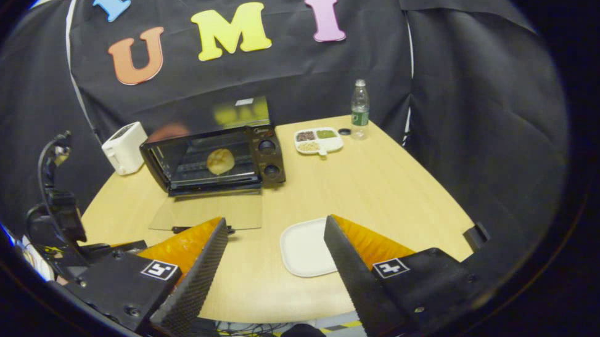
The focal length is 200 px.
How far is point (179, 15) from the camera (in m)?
0.678
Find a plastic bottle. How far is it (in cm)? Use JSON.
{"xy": [360, 100], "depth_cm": 57.2}
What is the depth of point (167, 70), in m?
0.788
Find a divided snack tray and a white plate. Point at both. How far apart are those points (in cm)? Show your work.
Divided snack tray: pixel (316, 140), depth ≈ 63.5 cm
White plate: pixel (308, 260), depth ≈ 29.5 cm
Gap in the image plane ≈ 26.6 cm
Depth gap = 63.5 − 29.5 = 34.0 cm
Distance = √(gap in the image plane² + depth gap²) = √(26.6² + 34.0²) = 43.2 cm
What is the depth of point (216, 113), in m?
0.531
